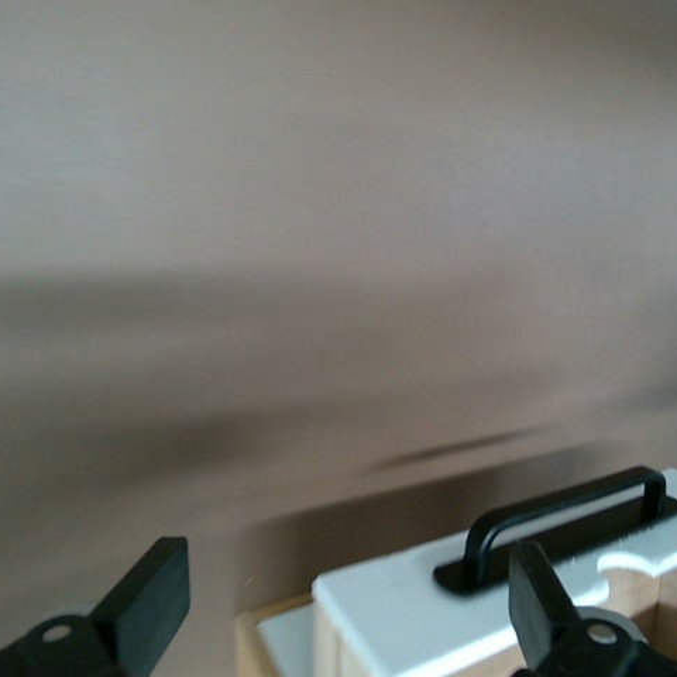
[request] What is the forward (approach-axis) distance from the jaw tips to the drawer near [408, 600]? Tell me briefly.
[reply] 11.9 centimeters ahead.
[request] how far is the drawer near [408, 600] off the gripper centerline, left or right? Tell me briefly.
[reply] Probably 2.2 centimeters to the right.
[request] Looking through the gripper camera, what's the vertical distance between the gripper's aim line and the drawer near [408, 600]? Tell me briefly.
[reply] Just 8.5 centimeters down.
